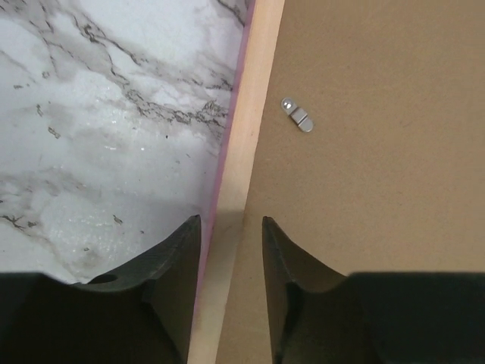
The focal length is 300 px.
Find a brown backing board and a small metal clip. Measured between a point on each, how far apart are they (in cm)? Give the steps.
Brown backing board: at (380, 189), depth ≈ 18.8 cm
Small metal clip: at (297, 113), depth ≈ 16.4 cm
Gap across the image ≈ 7.1 cm
Depth gap = 18.8 - 16.4 = 2.4 cm
Distance = √(gap across the image² + depth gap²) = √(7.1² + 2.4²) = 7.5 cm
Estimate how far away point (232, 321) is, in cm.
16.9
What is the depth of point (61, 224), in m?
0.153
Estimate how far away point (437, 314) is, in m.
0.031
